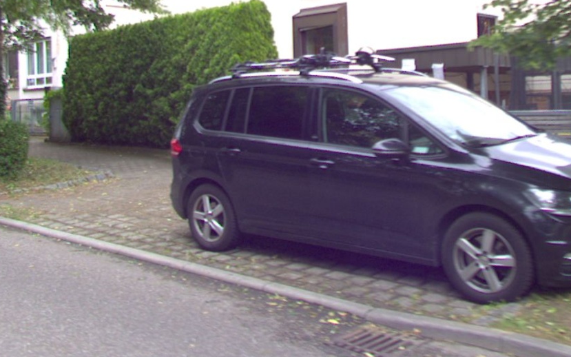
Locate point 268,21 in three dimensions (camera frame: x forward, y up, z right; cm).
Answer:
(1307, 294, -32)

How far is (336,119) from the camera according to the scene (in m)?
7.21

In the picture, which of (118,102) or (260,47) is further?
(118,102)

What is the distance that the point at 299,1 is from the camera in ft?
60.4

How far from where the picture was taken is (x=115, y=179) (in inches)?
460

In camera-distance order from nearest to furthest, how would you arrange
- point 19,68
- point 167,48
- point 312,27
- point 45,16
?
point 167,48, point 312,27, point 45,16, point 19,68

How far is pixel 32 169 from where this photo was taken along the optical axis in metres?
12.3

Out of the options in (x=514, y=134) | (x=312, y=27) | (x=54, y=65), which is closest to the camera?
(x=514, y=134)

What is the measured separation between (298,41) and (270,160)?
41.7 ft

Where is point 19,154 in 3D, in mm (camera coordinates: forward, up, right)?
(10987, 382, -4160)

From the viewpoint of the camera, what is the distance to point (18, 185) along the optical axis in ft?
35.8

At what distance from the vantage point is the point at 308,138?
227 inches

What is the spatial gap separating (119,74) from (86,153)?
1.95m

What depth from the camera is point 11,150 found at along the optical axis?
10.9 m

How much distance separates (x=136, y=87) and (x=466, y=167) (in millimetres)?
11178

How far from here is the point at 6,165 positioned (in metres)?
10.9

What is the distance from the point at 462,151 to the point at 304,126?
1433mm

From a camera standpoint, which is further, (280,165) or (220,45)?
(220,45)

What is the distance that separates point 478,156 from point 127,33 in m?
12.3

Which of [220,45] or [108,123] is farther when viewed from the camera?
[108,123]

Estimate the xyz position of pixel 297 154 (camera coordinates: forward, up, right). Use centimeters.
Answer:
(583, 21, 11)

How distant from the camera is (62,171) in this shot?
1244 cm

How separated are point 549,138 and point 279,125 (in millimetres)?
2364
